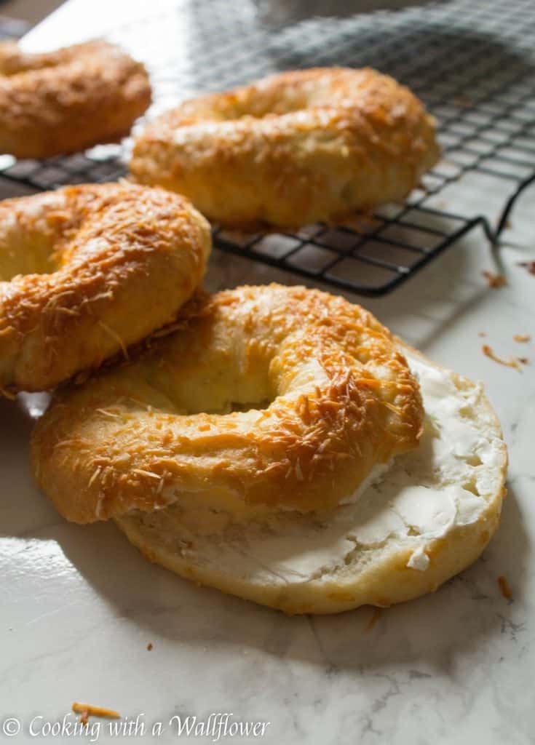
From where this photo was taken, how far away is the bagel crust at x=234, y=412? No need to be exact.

13 in

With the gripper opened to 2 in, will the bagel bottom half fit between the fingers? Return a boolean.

false

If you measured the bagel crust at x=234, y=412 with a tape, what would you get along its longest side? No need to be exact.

4 in

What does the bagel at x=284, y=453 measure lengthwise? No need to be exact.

5 in

